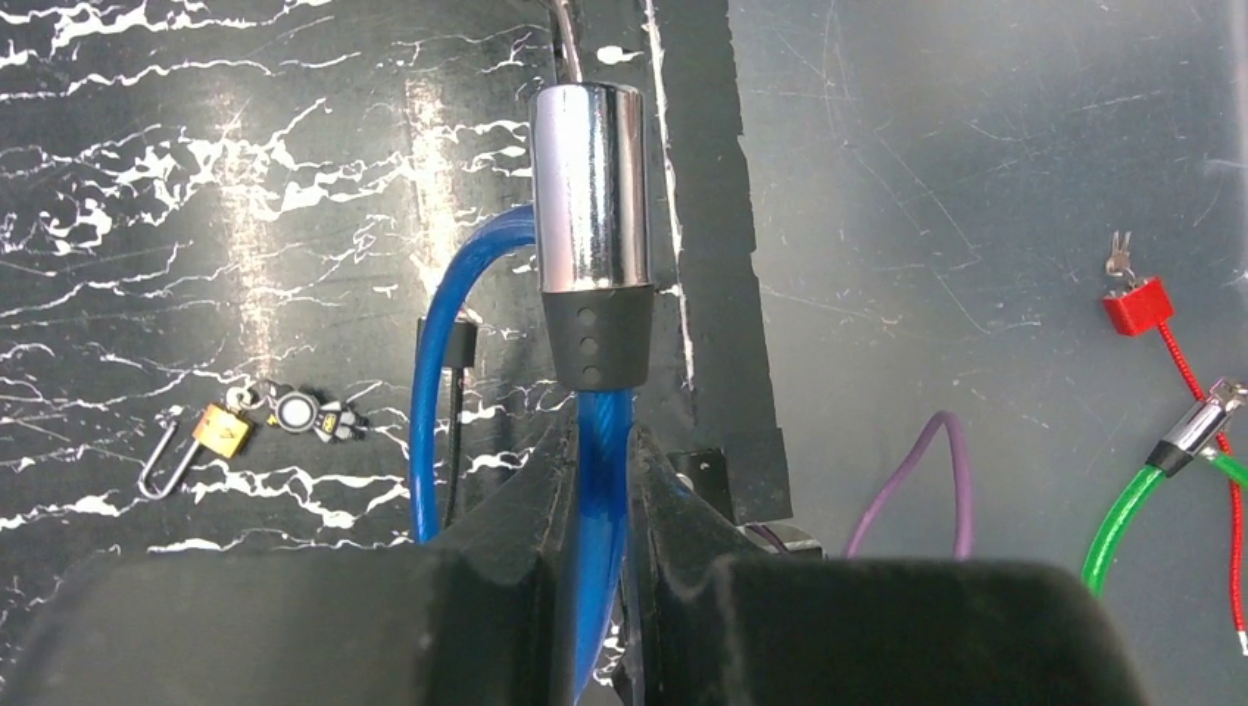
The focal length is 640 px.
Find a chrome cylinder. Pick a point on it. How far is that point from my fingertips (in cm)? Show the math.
Where the fingertips would meet: pixel (602, 435), depth ≈ 14.9 cm
Chrome cylinder: pixel (586, 113), depth ≈ 11.8 cm
Forward = object depth − fingertip depth = 11.8 − 14.9 = -3.1 cm
Right of the fingertips ≈ -0.2 cm
Down from the fingertips ≈ -6.3 cm
Distance = √(forward² + right² + down²) = √((-3.1)² + (-0.2)² + (-6.3)²) = 7.0 cm
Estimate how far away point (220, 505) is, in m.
0.428
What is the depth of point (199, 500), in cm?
42.7
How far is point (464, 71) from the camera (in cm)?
42.9
